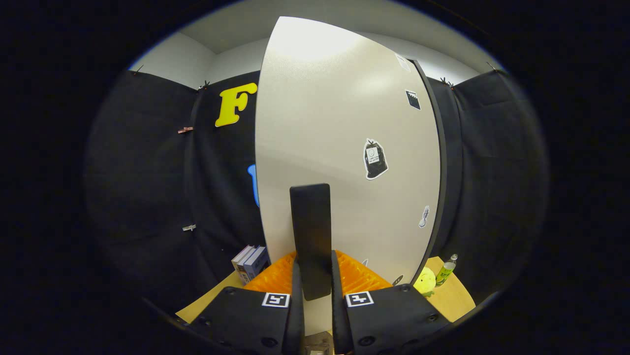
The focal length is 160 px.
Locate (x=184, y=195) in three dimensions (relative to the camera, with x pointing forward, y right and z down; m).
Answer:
(0.700, -0.790, 0.077)

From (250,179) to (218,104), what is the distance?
58.9cm

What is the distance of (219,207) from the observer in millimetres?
781

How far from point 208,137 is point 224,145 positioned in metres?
0.139

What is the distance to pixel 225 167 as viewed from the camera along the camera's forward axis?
76.9 centimetres

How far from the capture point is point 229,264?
817 millimetres

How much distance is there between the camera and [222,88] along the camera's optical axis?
2.309 feet

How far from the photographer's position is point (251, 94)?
0.711 m

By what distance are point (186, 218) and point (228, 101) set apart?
2.697ft

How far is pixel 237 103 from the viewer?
720mm

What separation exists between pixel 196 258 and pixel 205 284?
256 mm

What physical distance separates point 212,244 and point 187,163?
58.4 cm

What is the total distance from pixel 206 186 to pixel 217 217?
0.215 metres

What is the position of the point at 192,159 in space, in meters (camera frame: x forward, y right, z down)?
(0.729, -0.755, -0.163)

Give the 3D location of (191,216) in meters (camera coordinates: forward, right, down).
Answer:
(0.721, -0.766, 0.221)

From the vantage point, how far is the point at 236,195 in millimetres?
782

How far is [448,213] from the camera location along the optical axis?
81.4 centimetres

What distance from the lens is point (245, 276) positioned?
442 millimetres
